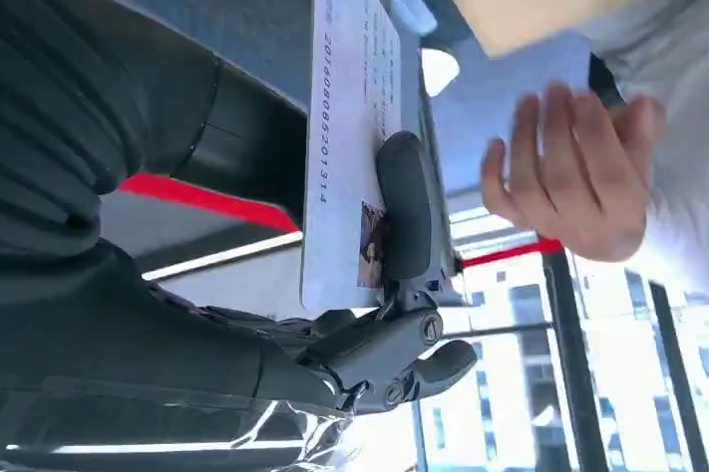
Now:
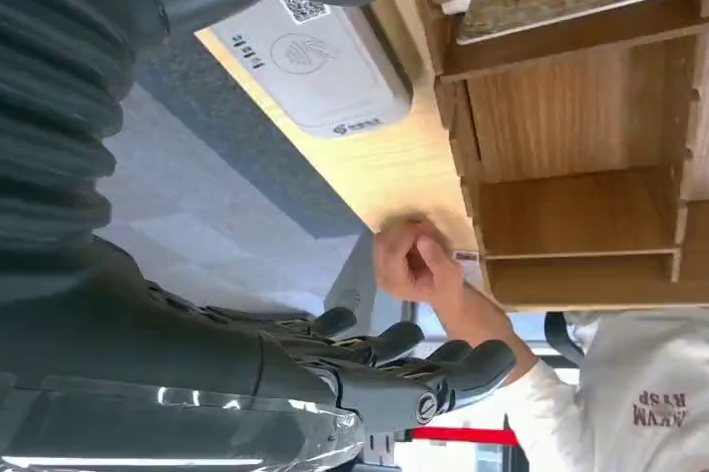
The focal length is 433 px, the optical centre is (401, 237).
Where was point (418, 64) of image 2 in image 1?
out of view
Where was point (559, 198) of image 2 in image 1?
out of view
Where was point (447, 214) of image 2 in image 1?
out of view
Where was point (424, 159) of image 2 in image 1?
out of view
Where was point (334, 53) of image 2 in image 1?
out of view
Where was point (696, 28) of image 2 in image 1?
out of view
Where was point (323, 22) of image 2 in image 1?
out of view
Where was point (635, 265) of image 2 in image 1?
out of view
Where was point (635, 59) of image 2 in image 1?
out of view
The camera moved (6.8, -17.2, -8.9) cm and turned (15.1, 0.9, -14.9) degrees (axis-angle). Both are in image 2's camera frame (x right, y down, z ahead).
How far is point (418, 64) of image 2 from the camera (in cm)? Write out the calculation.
Match in image 1: out of view, so can't triangulate
Estimated depth: about 27.5 cm
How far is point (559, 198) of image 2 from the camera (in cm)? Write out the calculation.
Match in image 1: out of view, so can't triangulate
Estimated depth: about 24.2 cm
